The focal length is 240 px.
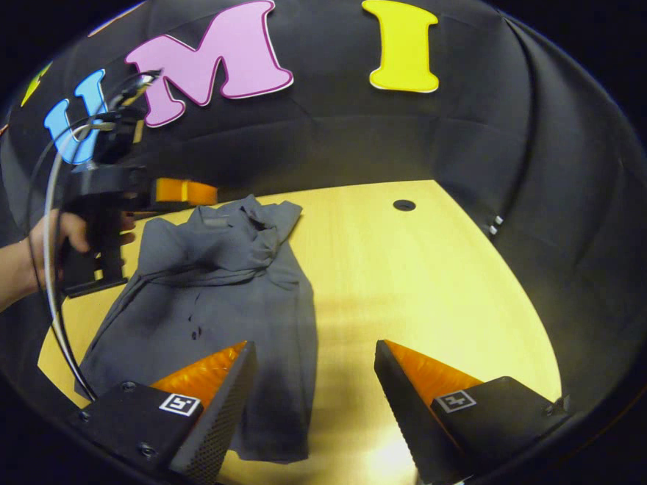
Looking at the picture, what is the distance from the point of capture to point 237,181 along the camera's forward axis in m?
0.601

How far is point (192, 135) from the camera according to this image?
46.4cm

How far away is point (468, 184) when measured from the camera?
64.0 cm

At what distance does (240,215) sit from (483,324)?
1.891 feet

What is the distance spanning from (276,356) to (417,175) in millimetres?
625

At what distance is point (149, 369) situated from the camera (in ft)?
0.789

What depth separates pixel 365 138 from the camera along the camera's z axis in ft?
1.751

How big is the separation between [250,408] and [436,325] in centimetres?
27.1

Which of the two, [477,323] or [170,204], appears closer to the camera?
[170,204]

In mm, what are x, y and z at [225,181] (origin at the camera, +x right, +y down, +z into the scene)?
(-270, -195, 595)

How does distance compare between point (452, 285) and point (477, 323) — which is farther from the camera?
point (452, 285)

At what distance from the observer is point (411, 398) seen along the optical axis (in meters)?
0.077

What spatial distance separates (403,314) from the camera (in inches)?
12.17

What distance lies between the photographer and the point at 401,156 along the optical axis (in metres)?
0.578

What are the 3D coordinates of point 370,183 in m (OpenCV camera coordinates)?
(0.134, -0.191, 0.646)

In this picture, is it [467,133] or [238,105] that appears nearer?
[238,105]

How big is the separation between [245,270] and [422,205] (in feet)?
1.435
